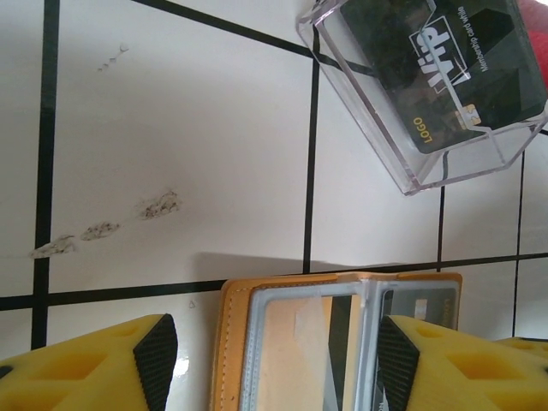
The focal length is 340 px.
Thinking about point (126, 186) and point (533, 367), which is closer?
point (533, 367)

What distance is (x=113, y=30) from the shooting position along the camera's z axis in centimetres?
11.0

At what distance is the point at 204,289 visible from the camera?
5.07 inches

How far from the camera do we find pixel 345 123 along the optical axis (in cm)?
16.2

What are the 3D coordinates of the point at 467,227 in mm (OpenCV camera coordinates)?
(127, 13, 219)

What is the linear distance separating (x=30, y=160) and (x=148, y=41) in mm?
54

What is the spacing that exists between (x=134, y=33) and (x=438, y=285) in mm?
185

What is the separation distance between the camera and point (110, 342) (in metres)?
0.07

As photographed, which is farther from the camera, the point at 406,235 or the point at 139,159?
the point at 406,235

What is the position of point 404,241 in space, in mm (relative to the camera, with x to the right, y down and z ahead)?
(73, 19, 187)

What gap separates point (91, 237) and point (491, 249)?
0.816 ft

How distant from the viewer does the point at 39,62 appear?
0.10 meters

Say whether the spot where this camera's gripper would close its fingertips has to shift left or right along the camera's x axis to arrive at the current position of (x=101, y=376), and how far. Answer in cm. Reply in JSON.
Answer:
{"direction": "left", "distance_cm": 3.2}

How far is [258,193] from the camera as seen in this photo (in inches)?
5.48

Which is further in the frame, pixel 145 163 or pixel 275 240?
pixel 275 240

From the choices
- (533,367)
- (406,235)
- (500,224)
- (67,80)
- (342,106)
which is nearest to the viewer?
(533,367)

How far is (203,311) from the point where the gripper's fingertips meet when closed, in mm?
45

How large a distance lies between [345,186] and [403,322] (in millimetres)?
88

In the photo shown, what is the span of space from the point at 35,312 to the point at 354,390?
0.434 ft

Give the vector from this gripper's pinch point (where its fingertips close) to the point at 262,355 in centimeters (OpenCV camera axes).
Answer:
(-0.5, 2.1, 3.2)

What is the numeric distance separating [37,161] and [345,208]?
0.407 ft

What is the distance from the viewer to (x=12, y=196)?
0.10 m

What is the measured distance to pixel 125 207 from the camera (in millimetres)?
113

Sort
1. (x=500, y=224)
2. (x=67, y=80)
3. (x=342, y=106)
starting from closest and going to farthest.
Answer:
(x=67, y=80)
(x=342, y=106)
(x=500, y=224)

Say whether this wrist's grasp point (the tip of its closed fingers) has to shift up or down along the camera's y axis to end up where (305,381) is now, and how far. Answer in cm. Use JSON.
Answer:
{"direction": "down", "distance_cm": 3.7}

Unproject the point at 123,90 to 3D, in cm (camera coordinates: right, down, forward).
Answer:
(-4.9, -3.9, 11.2)

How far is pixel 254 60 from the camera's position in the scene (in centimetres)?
13.6
